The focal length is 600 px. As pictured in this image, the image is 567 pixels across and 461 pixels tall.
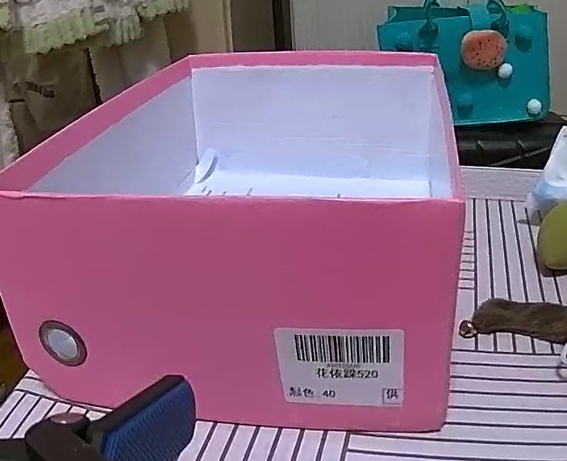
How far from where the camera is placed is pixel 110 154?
1.205 feet

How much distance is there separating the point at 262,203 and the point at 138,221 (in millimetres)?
50

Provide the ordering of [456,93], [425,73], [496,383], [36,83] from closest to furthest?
[496,383] < [425,73] < [456,93] < [36,83]

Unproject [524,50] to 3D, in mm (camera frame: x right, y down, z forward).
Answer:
(412, -319, 958)

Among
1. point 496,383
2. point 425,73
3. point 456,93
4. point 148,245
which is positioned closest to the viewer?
point 148,245

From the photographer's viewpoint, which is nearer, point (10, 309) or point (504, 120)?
point (10, 309)

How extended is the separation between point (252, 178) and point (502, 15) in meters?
0.648

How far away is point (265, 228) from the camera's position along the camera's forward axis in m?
0.211

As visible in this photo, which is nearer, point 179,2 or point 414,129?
point 414,129

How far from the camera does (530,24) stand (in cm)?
93.8

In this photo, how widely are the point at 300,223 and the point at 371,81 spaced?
0.282m

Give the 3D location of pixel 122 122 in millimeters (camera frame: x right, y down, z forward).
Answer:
(-106, -70, 381)

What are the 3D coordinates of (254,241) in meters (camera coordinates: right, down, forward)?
(-0.010, 0.004, 0.215)

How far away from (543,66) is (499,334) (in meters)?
0.841

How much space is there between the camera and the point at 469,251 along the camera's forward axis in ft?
1.182

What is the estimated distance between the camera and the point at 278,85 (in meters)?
0.480

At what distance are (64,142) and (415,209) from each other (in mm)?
206

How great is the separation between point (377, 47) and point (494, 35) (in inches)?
11.41

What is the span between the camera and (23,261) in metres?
0.247

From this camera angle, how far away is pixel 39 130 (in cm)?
146.1

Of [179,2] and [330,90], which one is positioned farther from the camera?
[179,2]

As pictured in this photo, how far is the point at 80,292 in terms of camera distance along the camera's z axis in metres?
0.246

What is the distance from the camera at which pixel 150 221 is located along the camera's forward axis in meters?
0.221
